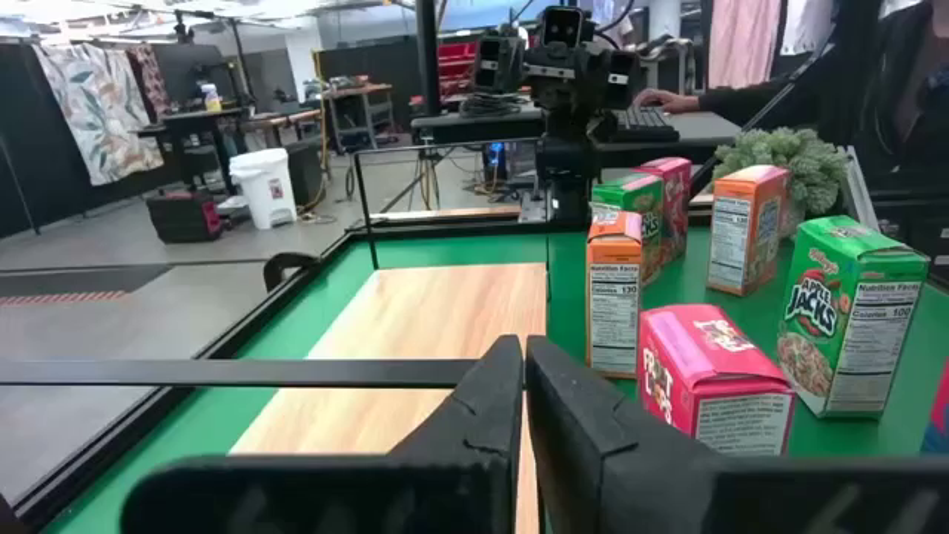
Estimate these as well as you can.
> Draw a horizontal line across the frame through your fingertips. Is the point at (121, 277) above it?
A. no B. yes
B. yes
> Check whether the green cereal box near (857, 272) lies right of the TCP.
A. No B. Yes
B. Yes
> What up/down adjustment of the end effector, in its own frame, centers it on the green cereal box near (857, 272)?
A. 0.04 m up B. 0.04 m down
B. 0.04 m down
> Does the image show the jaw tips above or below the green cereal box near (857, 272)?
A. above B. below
B. below
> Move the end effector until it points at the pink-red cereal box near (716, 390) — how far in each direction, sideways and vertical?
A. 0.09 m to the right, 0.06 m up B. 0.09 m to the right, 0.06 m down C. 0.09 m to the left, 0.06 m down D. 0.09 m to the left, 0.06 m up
B. 0.09 m to the right, 0.06 m down
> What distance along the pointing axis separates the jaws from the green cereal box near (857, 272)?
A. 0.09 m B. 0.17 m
B. 0.17 m
